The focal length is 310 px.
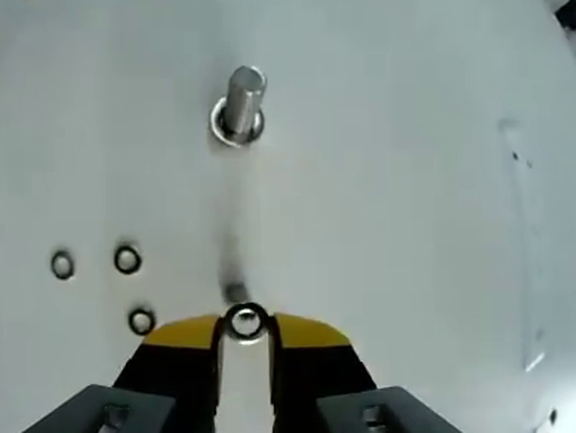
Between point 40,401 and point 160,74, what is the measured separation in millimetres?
261

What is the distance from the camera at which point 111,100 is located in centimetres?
18.4

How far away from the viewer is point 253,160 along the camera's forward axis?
206 millimetres

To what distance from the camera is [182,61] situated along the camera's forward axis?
202 mm

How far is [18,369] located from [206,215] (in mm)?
185

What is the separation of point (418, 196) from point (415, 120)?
0.067 meters

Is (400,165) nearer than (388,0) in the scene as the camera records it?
Yes

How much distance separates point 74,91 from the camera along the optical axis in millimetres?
177

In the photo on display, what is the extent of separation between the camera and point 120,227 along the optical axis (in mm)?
178

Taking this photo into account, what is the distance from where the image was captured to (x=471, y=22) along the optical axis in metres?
0.310

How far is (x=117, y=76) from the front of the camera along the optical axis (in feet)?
0.613

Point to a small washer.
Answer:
(246, 324)

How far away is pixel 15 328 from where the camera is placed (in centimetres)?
14.7

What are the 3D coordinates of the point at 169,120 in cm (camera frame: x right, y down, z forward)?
(-7.9, -6.4, 19.4)

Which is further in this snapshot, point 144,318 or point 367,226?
point 367,226

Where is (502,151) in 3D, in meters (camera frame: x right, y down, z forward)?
(0.241, -0.060, 0.283)

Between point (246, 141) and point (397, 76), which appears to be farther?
point (397, 76)

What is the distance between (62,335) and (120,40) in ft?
0.735
